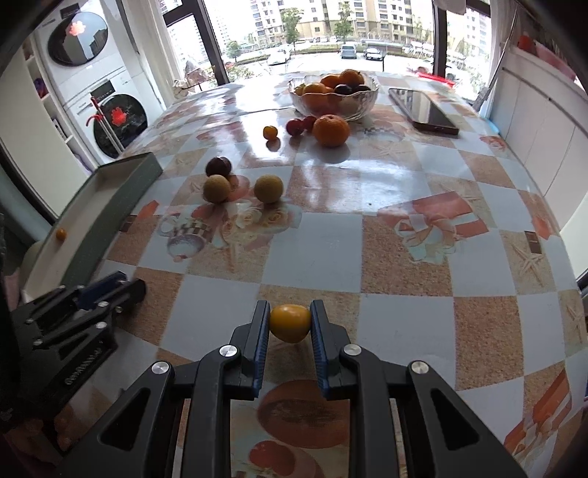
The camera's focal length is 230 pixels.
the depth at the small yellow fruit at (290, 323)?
Roughly 10.3 cm from the viewpoint.

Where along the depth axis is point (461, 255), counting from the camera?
That's 13.2 cm.

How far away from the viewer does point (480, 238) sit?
13.5 cm or so.

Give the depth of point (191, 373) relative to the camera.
About 6.7 cm from the camera.

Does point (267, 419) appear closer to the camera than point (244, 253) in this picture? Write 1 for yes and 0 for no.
1

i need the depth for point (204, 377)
6.2 cm from the camera.

